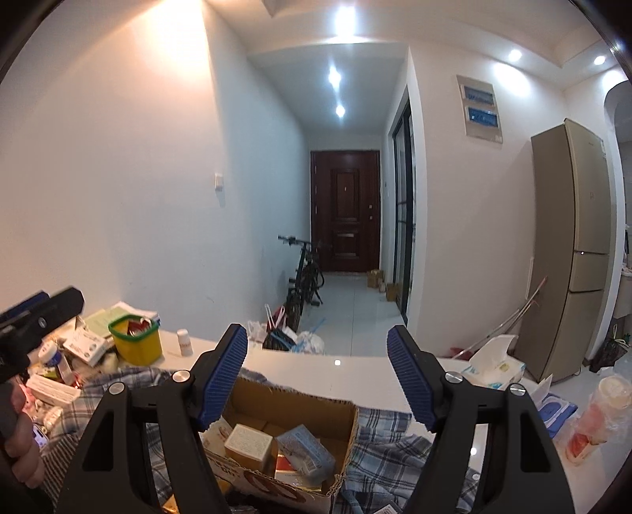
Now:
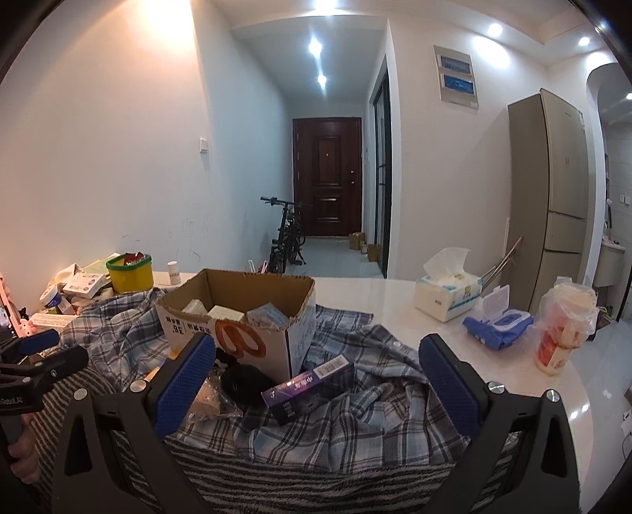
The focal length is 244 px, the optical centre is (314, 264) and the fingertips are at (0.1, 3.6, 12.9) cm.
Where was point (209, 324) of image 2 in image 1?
[238, 468]
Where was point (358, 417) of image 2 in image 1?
out of view
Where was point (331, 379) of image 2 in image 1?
out of view
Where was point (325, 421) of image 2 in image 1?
out of view
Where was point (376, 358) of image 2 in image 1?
[418, 477]
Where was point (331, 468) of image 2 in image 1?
out of view
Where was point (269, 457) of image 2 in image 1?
out of view
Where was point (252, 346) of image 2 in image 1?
[290, 495]
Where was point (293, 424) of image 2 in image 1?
out of view
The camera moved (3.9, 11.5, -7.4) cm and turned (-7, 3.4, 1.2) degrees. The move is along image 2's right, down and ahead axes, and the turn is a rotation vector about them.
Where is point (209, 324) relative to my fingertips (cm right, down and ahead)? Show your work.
Same point in image 1: (238, 468)
Lens distortion: too large to triangulate
Depth by eye ≈ 26.4 cm
Right of the camera ≈ -12.5 cm
Down from the camera ≈ 7.2 cm
From the fingertips = (right, down, depth) - fingertips = (-12.5, 7.2, 26.4) - (0.1, 3.6, 12.9) = (-12.6, 3.6, 13.5) cm
Between the fingers? no
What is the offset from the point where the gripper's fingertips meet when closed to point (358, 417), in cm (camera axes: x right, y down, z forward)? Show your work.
Same point in image 1: out of view, so can't triangulate
Depth by eye ≈ 21.2 cm
Right of the camera ≈ 4.5 cm
Down from the camera ≈ 15.8 cm
From the fingertips = (right, down, depth) - fingertips = (4.5, 15.8, 21.2) - (0.1, 3.6, 12.9) = (4.4, 12.2, 8.3) cm
Between the fingers? no
